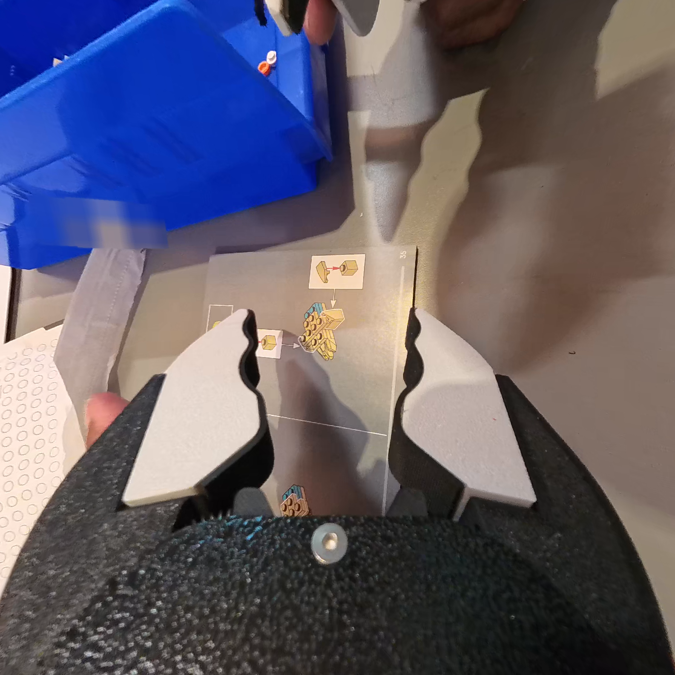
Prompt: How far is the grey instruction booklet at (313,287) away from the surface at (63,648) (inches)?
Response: 5.8 in

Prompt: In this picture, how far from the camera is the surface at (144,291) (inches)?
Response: 8.3 in

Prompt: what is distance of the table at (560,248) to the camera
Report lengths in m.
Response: 0.133 m

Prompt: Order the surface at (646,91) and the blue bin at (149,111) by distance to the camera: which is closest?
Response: the blue bin at (149,111)

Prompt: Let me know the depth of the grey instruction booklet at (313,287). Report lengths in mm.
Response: 167 mm

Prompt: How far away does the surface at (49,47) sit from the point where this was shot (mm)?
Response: 253 mm

